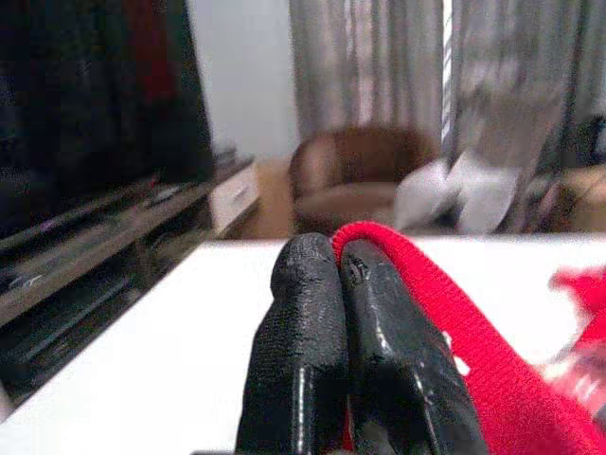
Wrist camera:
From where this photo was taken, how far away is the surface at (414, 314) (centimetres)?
6.7 cm
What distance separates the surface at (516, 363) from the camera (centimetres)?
8.9 cm
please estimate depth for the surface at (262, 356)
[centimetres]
6.2 cm
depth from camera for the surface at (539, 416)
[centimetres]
8.1 cm
